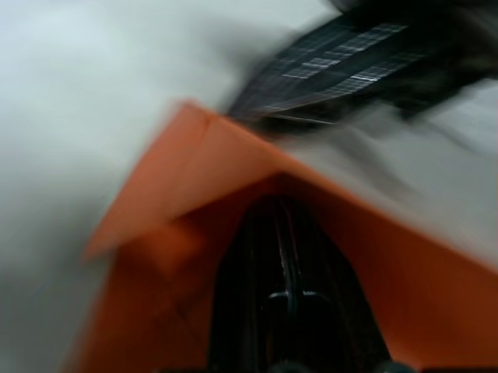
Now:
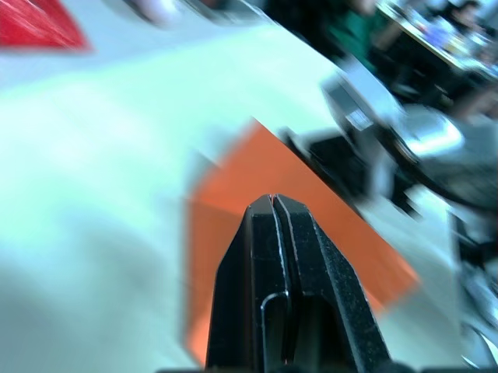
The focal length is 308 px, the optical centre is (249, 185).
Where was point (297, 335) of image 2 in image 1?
on the gripper
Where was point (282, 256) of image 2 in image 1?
on the gripper
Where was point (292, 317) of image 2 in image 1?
on the gripper
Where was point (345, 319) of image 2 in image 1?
on the gripper
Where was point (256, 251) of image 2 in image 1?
on the gripper
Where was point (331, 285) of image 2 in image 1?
on the gripper
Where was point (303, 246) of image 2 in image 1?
on the gripper
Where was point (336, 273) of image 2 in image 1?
on the gripper
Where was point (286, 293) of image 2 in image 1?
on the gripper
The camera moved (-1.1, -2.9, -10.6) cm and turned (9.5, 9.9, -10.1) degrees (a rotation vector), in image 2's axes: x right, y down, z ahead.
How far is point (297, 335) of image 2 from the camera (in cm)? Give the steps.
Match in image 1: it moves with the camera, so can't triangulate
Estimated depth ≈ 6.2 cm
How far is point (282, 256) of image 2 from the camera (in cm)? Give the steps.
Match in image 1: it moves with the camera, so can't triangulate
Estimated depth ≈ 6.7 cm
